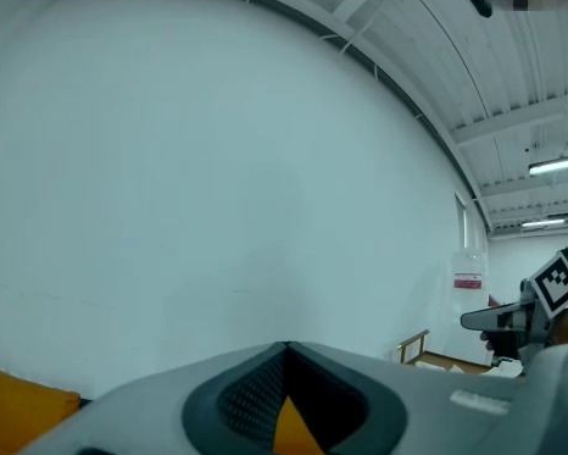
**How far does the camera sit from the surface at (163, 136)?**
Roughly 483 mm.

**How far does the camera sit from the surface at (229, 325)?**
Roughly 478 mm.

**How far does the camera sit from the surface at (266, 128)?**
Roughly 655 mm.

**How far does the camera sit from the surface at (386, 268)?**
Roughly 851 mm.

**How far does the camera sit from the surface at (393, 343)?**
Roughly 809 mm.

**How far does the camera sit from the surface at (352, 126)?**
Roughly 913 mm.

